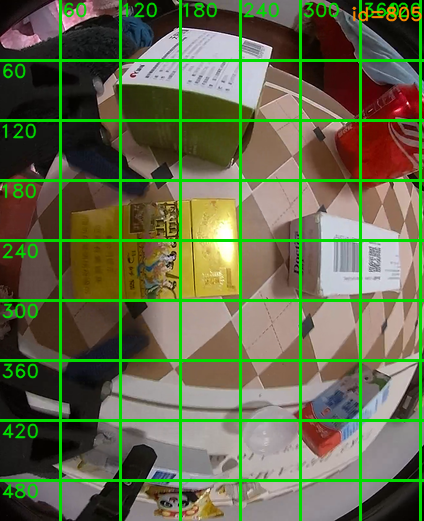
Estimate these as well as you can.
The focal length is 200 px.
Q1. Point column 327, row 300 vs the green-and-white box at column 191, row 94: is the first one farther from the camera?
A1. yes

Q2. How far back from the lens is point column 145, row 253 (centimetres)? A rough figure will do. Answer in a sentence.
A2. The depth is 10 centimeters.

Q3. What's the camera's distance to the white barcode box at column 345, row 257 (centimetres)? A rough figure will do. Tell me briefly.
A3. Estimated at 8 centimeters.

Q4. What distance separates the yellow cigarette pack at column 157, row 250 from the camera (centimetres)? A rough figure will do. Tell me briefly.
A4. 10 centimeters or so.

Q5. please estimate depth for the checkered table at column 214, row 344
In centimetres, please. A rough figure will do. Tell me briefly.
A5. Approximately 11 centimeters.

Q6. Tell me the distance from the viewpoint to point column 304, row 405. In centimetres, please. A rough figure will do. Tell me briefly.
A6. Around 11 centimeters.

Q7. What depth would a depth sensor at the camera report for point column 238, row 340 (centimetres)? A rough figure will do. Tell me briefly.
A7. About 11 centimeters.

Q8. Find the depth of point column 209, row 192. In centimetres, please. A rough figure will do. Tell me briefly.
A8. 11 centimeters.

